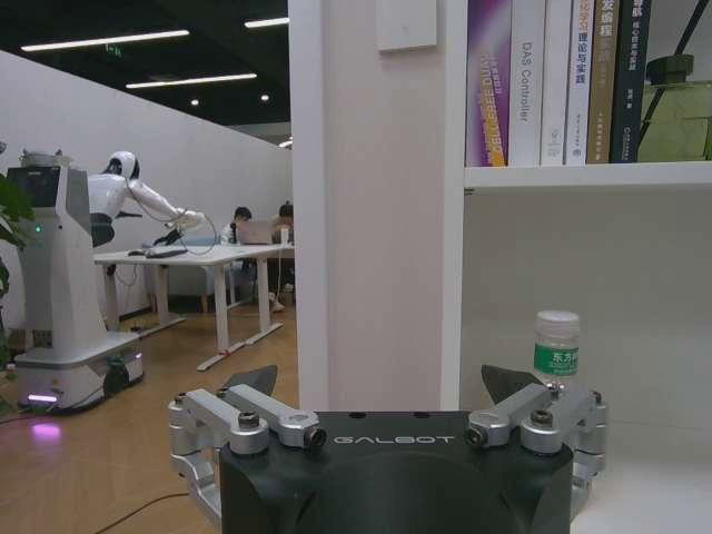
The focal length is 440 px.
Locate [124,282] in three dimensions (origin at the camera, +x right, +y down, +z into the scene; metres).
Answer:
(-2.150, 0.096, 4.031)

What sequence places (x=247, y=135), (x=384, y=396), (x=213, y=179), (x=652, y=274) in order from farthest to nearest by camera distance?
(x=247, y=135)
(x=213, y=179)
(x=384, y=396)
(x=652, y=274)

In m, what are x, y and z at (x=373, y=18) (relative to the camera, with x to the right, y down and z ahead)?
(0.025, -0.373, 0.641)

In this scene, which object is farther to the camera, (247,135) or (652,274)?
(247,135)

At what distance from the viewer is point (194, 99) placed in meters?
6.52

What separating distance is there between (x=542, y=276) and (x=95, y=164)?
4268mm

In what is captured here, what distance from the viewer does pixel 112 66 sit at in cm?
576.0

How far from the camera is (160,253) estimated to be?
308.9 cm

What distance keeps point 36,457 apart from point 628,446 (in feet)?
7.45

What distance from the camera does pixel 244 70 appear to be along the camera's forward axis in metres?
6.29

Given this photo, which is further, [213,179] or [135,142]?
[213,179]

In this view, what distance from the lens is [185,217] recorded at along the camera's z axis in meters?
2.79

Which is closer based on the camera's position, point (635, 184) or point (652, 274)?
point (635, 184)

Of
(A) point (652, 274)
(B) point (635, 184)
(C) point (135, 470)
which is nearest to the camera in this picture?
(B) point (635, 184)

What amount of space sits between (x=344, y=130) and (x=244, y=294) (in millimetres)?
4538

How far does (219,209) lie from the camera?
5.50 m

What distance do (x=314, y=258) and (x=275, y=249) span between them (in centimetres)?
324.5

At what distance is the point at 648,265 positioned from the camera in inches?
23.30

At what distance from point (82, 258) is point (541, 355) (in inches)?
99.24

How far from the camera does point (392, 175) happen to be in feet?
2.19

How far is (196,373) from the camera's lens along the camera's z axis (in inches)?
111.66

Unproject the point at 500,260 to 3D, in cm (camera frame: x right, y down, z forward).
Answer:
(20.9, -1.6, 63.5)

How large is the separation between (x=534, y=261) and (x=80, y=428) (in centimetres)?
234.5
